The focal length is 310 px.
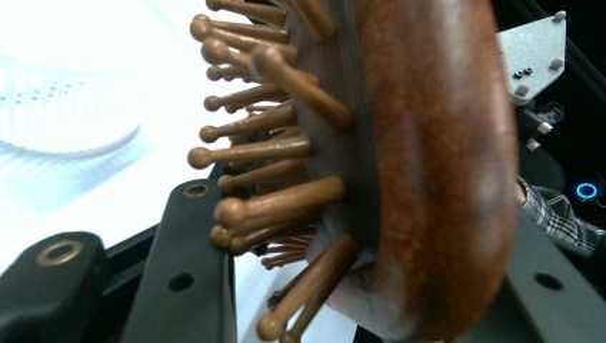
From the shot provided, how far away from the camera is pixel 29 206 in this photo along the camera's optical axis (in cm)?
20.4

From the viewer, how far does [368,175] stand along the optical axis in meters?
0.062

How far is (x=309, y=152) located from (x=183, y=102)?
30.5cm

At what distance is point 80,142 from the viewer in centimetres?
23.4

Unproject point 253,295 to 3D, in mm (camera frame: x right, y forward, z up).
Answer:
(-42, 262, -104)

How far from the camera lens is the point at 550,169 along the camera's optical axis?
40.59 inches

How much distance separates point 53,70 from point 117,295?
171mm

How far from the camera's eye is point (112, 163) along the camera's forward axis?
255 mm

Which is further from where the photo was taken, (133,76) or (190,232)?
(133,76)

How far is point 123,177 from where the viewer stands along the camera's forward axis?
253 millimetres

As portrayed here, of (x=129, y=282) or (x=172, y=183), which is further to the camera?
(x=172, y=183)

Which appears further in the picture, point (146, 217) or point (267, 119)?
point (146, 217)

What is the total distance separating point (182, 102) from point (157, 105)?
3.0 centimetres

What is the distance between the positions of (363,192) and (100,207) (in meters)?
0.233

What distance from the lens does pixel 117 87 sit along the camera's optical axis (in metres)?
0.218

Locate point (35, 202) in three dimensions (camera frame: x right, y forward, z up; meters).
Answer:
(-0.181, 0.207, -0.020)

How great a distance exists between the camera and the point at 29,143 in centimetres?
21.5

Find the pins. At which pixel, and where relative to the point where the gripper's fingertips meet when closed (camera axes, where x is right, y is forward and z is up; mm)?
[263,152], offset (-15, -29, 0)
